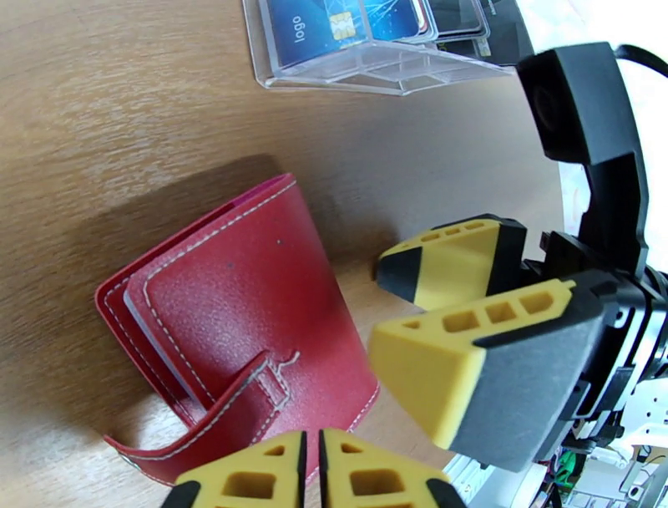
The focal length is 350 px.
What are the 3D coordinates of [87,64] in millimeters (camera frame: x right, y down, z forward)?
(-77, -66, 81)

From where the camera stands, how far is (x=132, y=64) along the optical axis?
0.092 metres

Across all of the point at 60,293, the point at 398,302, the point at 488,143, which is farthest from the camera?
the point at 488,143

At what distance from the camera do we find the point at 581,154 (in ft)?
0.277

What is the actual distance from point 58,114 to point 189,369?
0.090m

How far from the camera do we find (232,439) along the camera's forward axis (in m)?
0.090

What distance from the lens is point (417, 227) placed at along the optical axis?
7.31 inches

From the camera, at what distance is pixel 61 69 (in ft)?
0.249

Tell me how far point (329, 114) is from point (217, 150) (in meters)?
0.055

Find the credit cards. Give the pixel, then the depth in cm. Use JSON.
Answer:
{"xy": [326, 25], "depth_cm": 10.6}

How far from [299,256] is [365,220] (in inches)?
2.19

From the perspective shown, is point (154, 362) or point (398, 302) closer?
point (154, 362)

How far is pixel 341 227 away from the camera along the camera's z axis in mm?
153

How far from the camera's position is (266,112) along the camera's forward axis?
0.126 m

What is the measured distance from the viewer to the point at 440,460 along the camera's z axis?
0.234 metres

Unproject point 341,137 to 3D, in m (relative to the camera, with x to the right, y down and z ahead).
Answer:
(0.010, -0.055, 0.149)

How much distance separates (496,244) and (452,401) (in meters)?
0.095

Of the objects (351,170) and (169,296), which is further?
(351,170)
